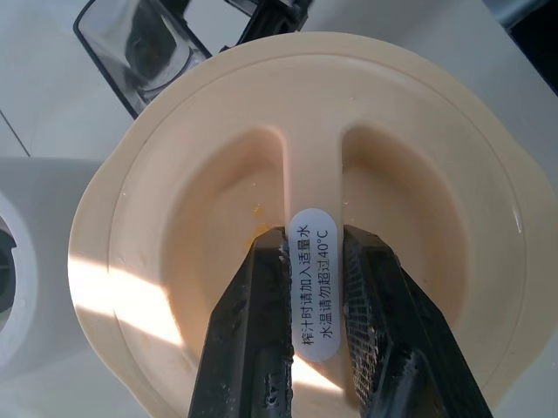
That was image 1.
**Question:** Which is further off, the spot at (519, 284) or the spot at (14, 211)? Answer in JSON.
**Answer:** {"result": "spot at (14, 211)"}

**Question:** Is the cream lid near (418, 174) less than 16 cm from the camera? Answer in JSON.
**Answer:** {"result": true}

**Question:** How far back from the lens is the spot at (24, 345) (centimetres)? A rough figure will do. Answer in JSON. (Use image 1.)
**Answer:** {"result_cm": 14}

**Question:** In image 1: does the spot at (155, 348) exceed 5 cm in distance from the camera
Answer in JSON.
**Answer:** {"result": true}

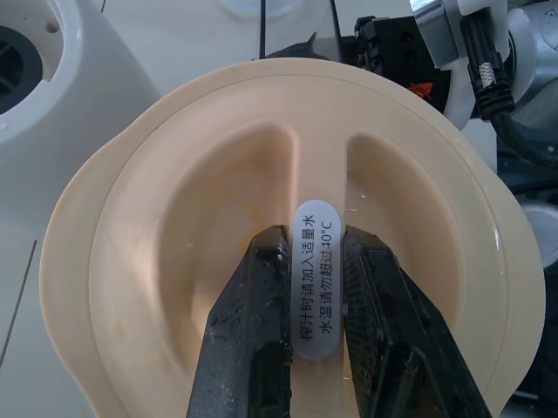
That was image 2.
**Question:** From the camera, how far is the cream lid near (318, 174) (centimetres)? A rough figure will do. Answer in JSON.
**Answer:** {"result_cm": 10}

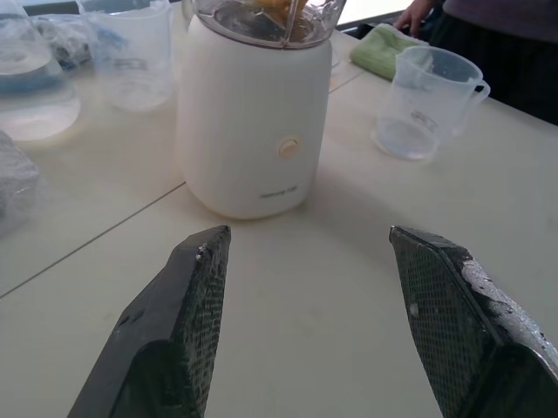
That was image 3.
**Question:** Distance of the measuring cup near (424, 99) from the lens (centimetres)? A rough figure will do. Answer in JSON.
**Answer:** {"result_cm": 39}

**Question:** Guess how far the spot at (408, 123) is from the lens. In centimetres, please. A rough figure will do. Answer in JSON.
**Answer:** {"result_cm": 42}

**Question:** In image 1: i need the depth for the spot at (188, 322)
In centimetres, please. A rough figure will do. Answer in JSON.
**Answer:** {"result_cm": 10}

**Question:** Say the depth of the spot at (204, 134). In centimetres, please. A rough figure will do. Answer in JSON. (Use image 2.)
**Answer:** {"result_cm": 10}

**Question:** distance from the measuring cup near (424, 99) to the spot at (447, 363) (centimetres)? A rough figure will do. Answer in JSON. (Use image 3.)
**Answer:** {"result_cm": 38}

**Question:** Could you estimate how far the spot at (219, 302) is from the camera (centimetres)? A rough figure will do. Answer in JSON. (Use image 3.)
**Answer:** {"result_cm": 8}

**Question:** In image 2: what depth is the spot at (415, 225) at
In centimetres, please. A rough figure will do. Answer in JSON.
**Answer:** {"result_cm": 11}

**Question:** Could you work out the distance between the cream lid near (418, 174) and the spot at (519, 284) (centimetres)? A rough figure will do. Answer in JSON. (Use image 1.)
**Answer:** {"result_cm": 4}

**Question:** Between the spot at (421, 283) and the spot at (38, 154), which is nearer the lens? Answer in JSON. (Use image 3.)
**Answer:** {"result": "spot at (421, 283)"}

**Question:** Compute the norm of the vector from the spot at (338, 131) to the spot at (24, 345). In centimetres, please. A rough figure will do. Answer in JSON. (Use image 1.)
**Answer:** {"result_cm": 15}

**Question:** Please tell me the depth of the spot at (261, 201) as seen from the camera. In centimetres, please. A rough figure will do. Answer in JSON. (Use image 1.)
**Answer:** {"result_cm": 11}

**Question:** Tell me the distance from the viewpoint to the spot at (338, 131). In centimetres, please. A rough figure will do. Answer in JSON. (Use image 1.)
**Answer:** {"result_cm": 10}

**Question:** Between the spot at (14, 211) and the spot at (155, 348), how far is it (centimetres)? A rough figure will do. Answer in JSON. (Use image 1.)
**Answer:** {"result_cm": 9}

